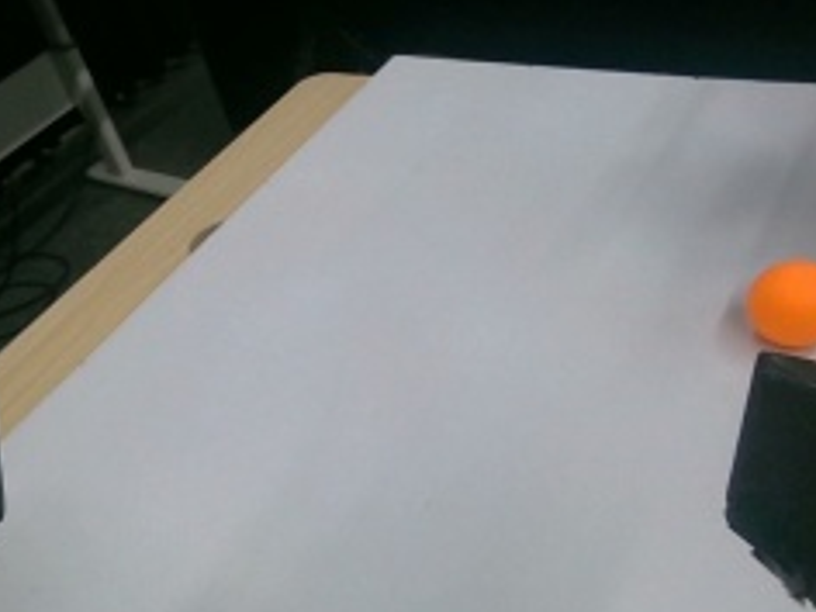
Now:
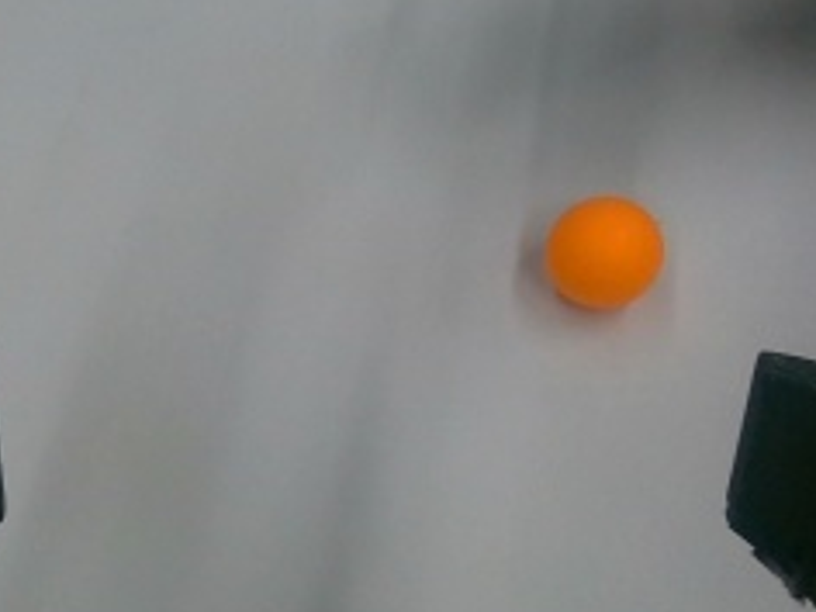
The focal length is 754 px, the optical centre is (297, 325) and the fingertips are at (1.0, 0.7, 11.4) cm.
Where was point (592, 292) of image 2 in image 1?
[784, 330]
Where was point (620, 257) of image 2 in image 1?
[809, 302]
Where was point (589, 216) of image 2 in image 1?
[786, 272]
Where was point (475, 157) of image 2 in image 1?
[704, 244]
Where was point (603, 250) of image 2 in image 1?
[795, 296]
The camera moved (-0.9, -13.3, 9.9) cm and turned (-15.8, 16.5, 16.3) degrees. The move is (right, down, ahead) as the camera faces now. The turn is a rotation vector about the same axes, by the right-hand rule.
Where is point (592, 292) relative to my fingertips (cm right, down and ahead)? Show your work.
Match in image 1: (784, 330)
Lens distortion: small
Corrected for the turn = (784, 330) rotated by (15.8, -16.5, -16.3) degrees = (493, 31)
Parallax in y = 31 - 292 = -261 px
Pixels from centre = 31 - 325 = -294 px
Depth = (focal length * move down - pixels from centre * move ahead) / parallax = (754 * (-13.3) - (-294) * 9.9) / (-261) = (-10028.2 - (-2910.6)) / (-261) = -7117.6 / (-261) = 27.3 cm
Right of the camera = (x - centre x) * depth / focal length = (592 - 297) * 27.3 / 754 = 10.7 cm
Down from the camera = (y - centre y) * depth / focal length = (292 - 325) * 27.3 / 754 = -1.2 cm
Offset = (right, down, depth) - fingertips = (10.7, -1.2, 27.3) - (1.0, 0.7, 11.4) = (9.7, -1.9, 15.9) cm
Between the fingers? no
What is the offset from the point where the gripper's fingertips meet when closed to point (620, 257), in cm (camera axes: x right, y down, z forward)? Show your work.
Match in image 1: (809, 302)
Lens distortion: small
Corrected for the turn = (809, 302) rotated by (15.8, -16.5, -16.3) degrees = (509, -1)
Parallax in y = -1 - 257 = -258 px
Pixels from centre = -1 - 325 = -326 px
Depth = (focal length * move down - pixels from centre * move ahead) / parallax = (754 * (-13.3) - (-326) * 9.9) / (-258) = (-10028.2 - (-3227.4)) / (-258) = -6800.8 / (-258) = 26.4 cm
Right of the camera = (x - centre x) * depth / focal length = (620 - 297) * 26.4 / 754 = 11.3 cm
Down from the camera = (y - centre y) * depth / focal length = (257 - 325) * 26.4 / 754 = -2.4 cm
Offset = (right, down, depth) - fingertips = (11.3, -2.4, 26.4) - (1.0, 0.7, 11.4) = (10.3, -3.1, 15.0) cm
Between the fingers? no
